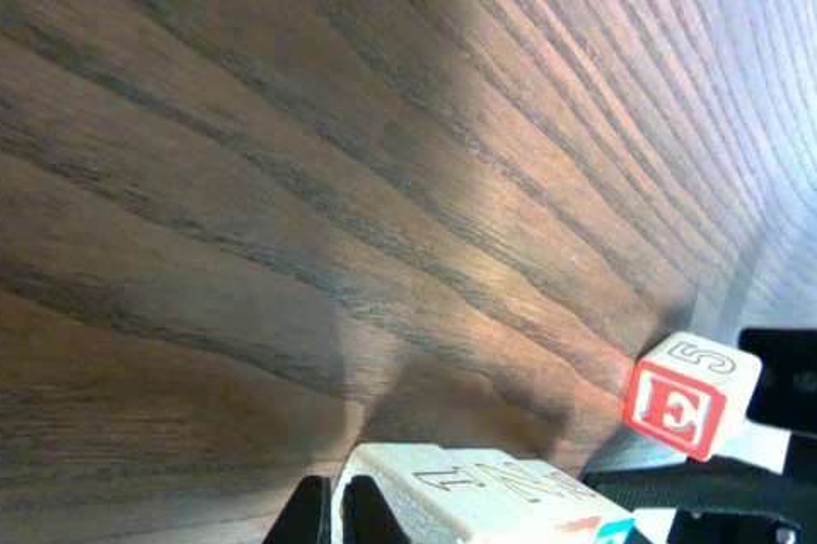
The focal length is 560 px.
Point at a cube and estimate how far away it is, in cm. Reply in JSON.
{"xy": [695, 376], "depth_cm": 18.6}
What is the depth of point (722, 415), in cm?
18.1
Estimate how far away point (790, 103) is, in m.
0.218
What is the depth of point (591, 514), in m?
0.132
